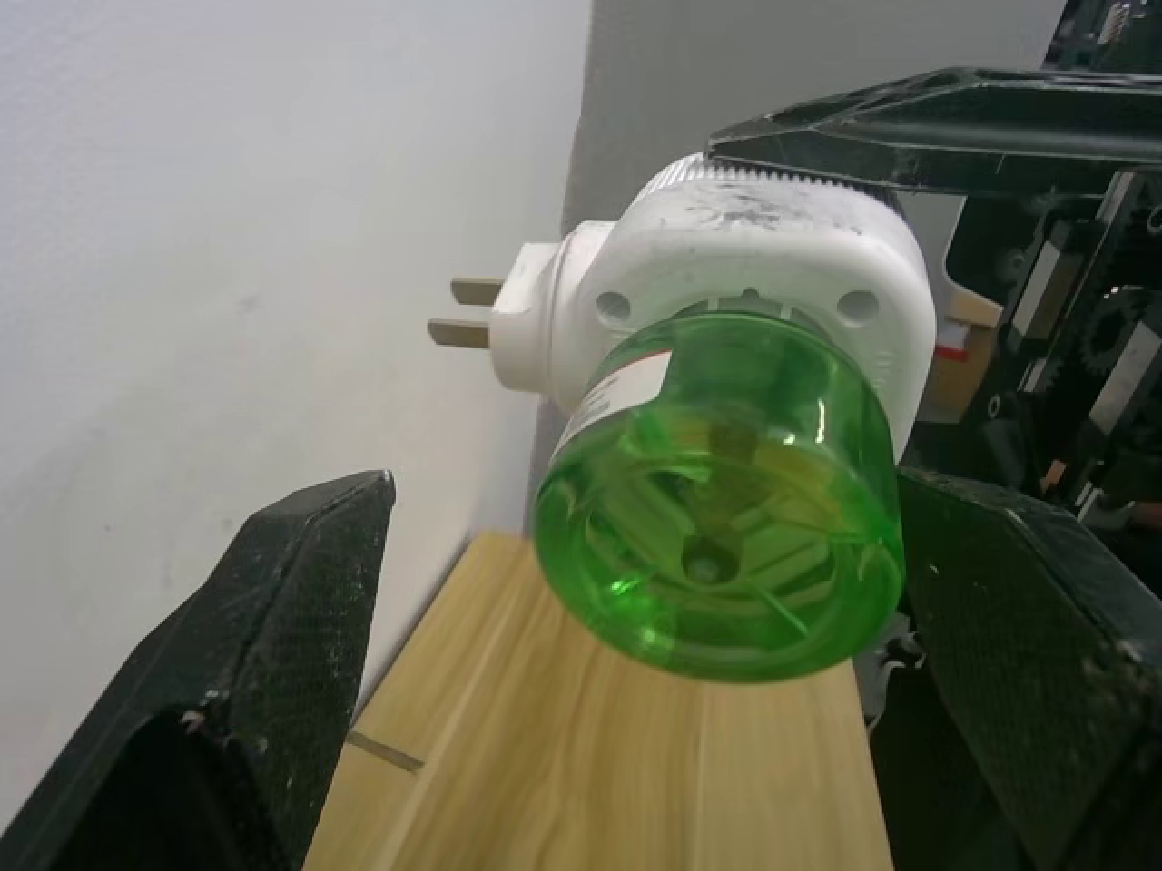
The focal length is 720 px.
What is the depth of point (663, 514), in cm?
8.1
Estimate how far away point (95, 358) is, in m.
0.181
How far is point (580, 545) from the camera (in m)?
0.085
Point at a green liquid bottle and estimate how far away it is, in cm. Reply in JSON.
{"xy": [719, 512], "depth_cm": 7.9}
